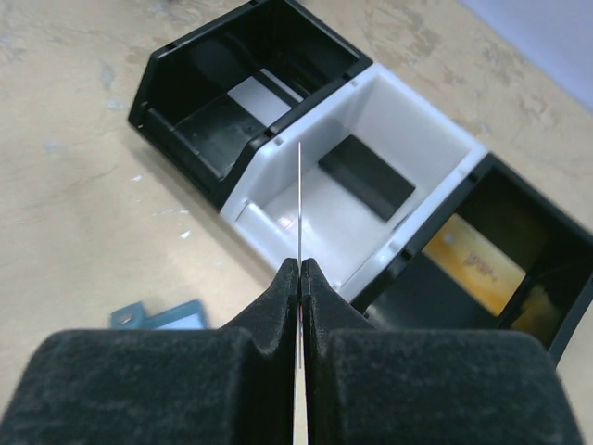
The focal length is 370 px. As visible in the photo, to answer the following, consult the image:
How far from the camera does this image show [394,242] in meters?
0.24

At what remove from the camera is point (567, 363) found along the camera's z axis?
31.0cm

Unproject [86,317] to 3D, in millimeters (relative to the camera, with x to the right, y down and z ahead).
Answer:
(-164, 68, 274)

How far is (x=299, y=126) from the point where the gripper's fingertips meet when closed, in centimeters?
15.2

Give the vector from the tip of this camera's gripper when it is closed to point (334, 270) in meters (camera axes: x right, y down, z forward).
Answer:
(0.029, 0.021, 0.162)

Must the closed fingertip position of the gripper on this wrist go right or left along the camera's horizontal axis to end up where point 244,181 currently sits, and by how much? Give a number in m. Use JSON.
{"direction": "left", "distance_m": 0.042}

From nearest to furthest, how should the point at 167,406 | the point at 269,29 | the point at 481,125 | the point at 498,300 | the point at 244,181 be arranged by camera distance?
the point at 167,406, the point at 244,181, the point at 498,300, the point at 269,29, the point at 481,125

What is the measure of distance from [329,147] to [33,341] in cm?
28.6

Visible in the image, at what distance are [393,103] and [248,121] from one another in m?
0.14

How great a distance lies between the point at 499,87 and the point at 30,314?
1.726 feet

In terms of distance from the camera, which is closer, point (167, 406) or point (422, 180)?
point (167, 406)

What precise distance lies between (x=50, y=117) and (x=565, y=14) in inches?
22.89

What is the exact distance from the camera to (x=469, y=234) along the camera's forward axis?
339 mm

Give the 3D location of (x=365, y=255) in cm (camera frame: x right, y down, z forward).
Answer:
(5.5, 2.5, 32.1)

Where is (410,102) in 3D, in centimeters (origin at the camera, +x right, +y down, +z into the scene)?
(8.9, -10.3, 30.0)

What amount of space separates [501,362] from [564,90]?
547 mm

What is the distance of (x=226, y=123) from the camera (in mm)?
356

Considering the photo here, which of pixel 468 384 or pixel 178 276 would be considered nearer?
pixel 468 384

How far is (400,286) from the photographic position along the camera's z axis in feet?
1.02

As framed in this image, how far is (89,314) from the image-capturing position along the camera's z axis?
0.28m

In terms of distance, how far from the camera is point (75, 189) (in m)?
0.31

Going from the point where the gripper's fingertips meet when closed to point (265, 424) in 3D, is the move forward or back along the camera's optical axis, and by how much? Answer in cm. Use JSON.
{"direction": "back", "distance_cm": 9.5}

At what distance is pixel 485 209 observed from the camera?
1.049 ft

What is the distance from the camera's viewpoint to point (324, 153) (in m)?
0.35

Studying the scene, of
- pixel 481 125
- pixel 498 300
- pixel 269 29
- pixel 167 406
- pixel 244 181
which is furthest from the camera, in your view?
pixel 481 125

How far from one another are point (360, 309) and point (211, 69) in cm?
24.9
